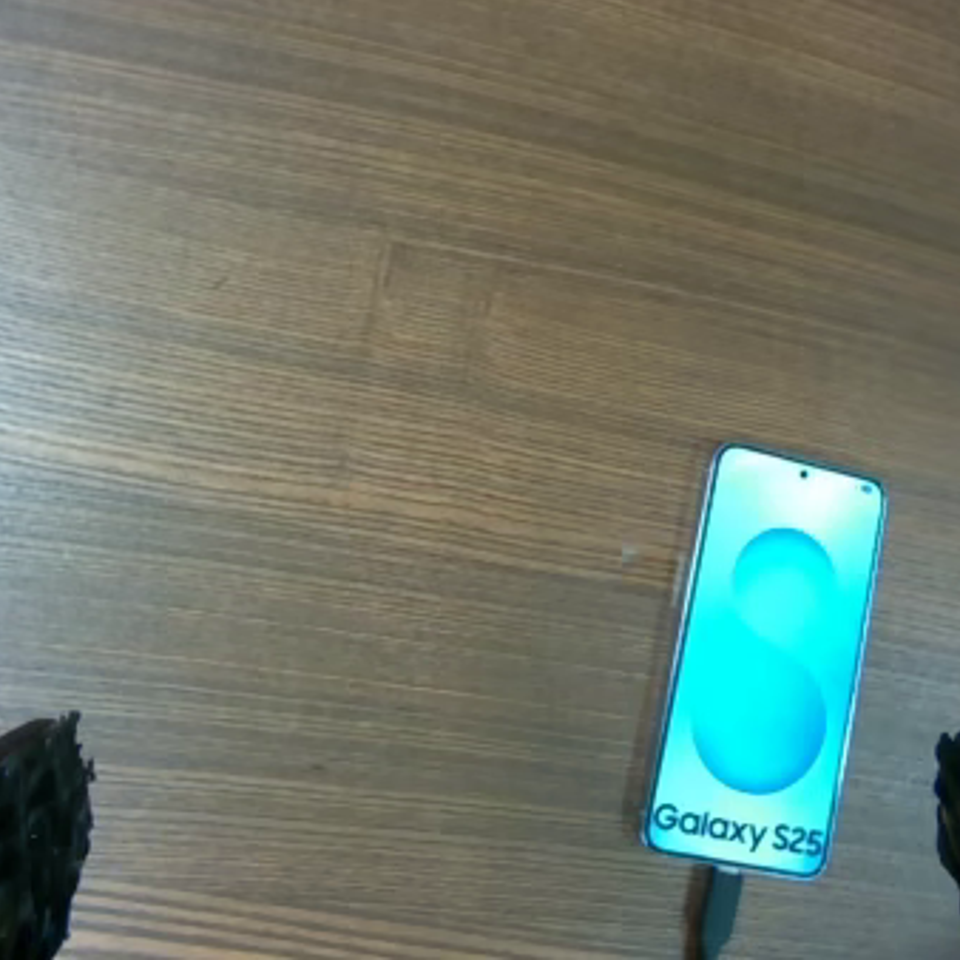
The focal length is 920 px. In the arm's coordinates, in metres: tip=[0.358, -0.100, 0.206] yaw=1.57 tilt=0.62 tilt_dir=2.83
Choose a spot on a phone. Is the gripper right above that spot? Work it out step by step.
Phone: at (748, 773)
Going straight down, the gripper lands at: (385, 635)
Offset right in the image: about 0.127 m
Offset up in the image: about -0.048 m
Image right, in the arm's axes = (cos(yaw), sin(yaw)) = (cos(1.57), sin(1.57)) = (0.001, 1.000)
Image up, in the arm's axes = (-sin(yaw), cos(yaw)) = (-1.000, 0.001)
Move = offset right * image right + offset up * image up = 0.127 * (0.001, 1.000) + (-0.048) * (-1.000, 0.001) = (0.048, 0.127) m
New position = tip + move = (0.358, -0.100) + (0.048, 0.127) = (0.406, 0.027) m
Length of the move = sqrt(0.048^2 + 0.127^2) = 0.136 m
Lined up (within 0.02 m)? 0.136 >= 0.02, so no
